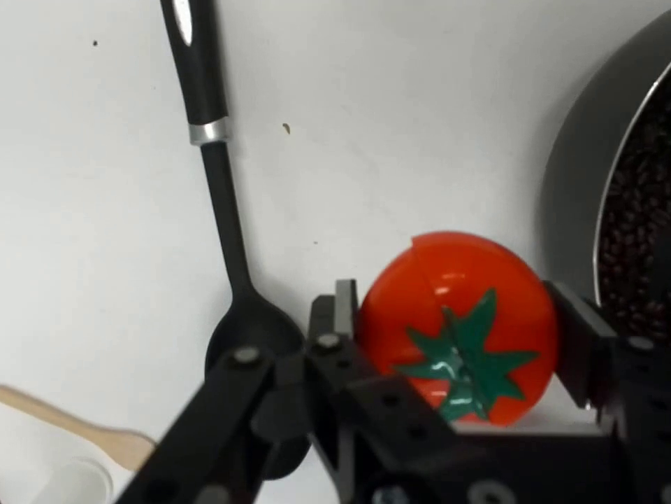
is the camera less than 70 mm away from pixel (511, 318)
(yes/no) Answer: No
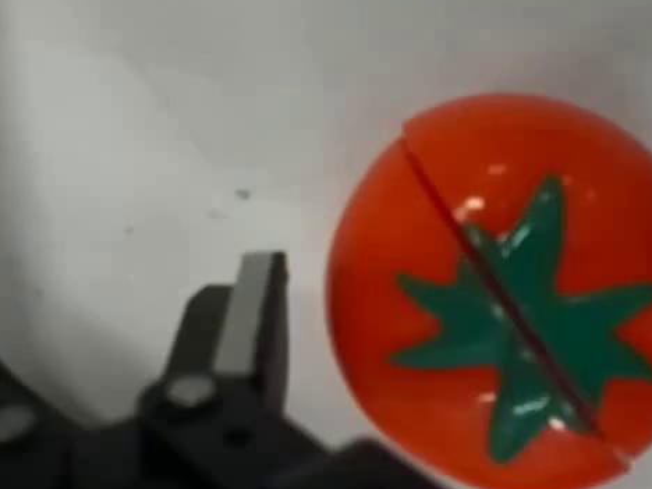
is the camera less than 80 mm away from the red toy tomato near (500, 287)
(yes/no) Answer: No
